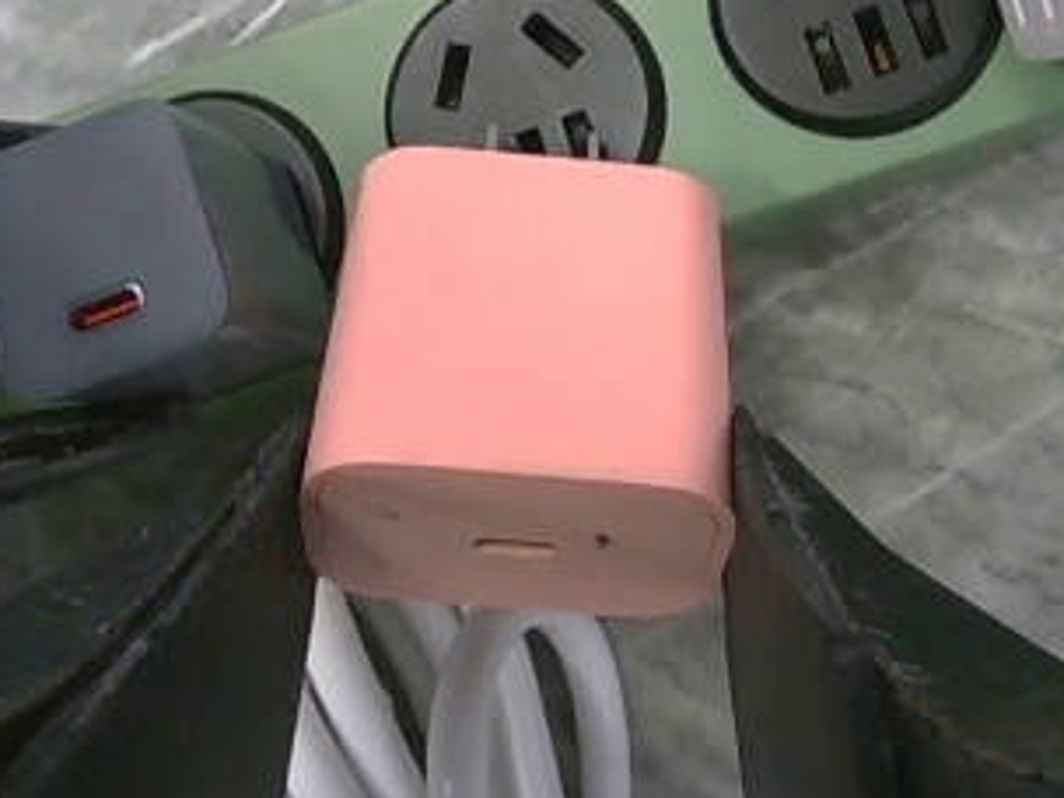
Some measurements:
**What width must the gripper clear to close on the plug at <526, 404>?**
The real-world width of the plug at <526, 404> is close to 4.0 centimetres.

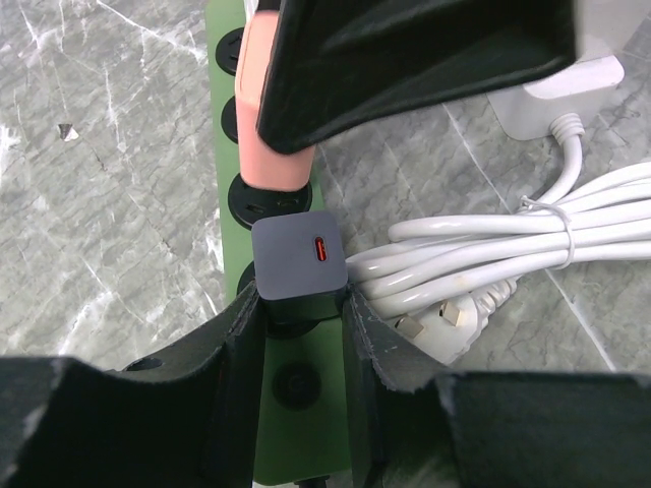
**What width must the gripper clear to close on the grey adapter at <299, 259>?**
The real-world width of the grey adapter at <299, 259> is close to 2.8 centimetres.

